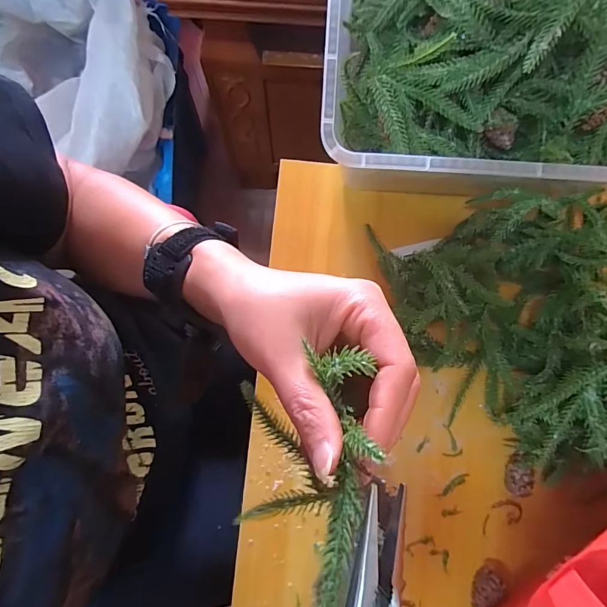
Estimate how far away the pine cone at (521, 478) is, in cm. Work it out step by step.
Endpoints: (518, 453), (518, 497)
Physical size ≈ 3.9 cm
Apparent size = 497 − 453 = 44 px
Focal length ≈ 400 px
Depth = focal length × physical size / apparent size = 400 × 3.9 / 44 = 35.5 cm
